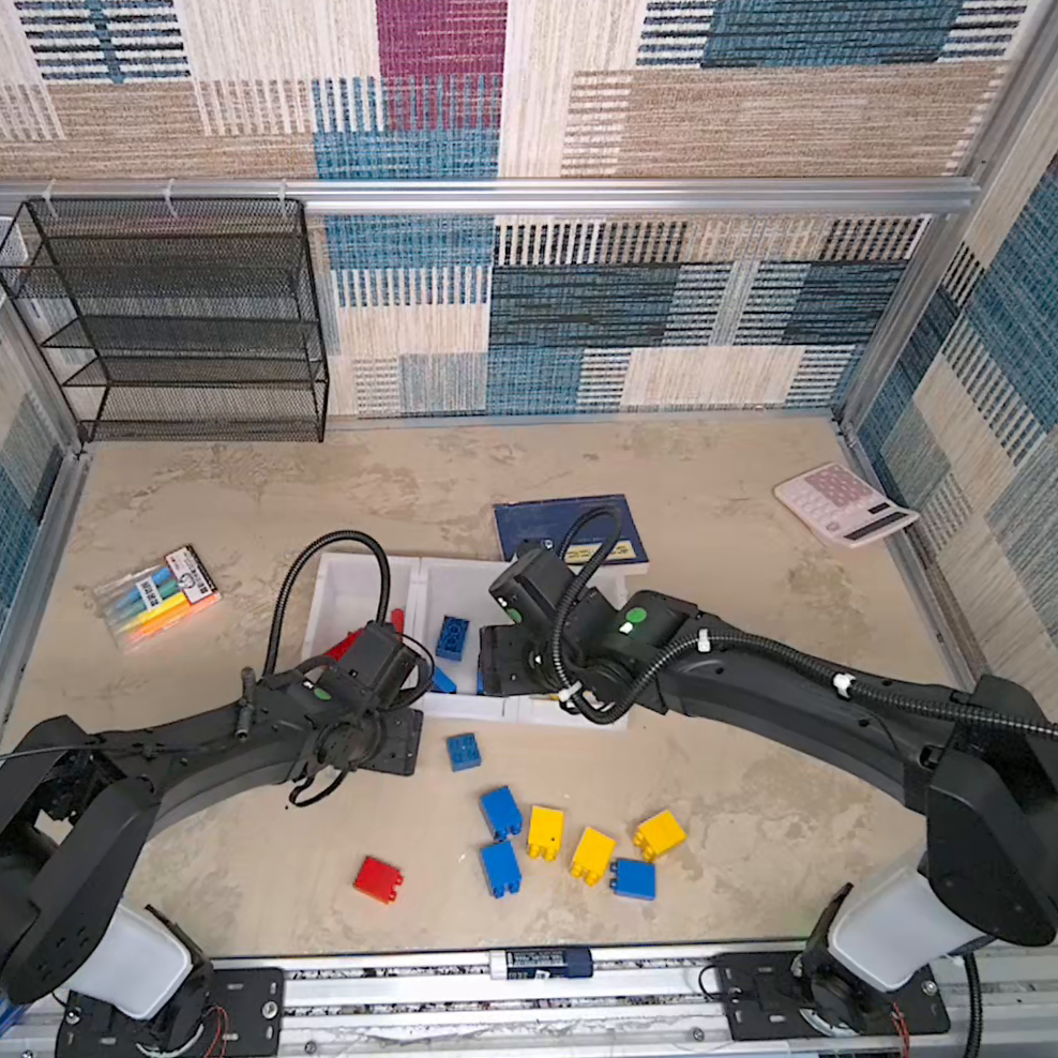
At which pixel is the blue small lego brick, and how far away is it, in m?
(464, 750), 0.893 m
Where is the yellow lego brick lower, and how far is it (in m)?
(593, 854), 0.815 m
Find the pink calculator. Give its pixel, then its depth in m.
(854, 512), 1.088 m
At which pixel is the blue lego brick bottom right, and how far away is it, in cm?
(638, 879), 81.7 cm
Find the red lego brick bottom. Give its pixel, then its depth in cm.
(373, 875), 81.9 cm
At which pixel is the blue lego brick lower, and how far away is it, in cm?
(503, 875), 80.4 cm
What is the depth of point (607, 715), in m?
0.588
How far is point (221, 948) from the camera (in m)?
0.794
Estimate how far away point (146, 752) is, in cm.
50.4
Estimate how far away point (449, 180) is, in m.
0.970
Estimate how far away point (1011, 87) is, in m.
0.874
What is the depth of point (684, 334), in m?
1.164
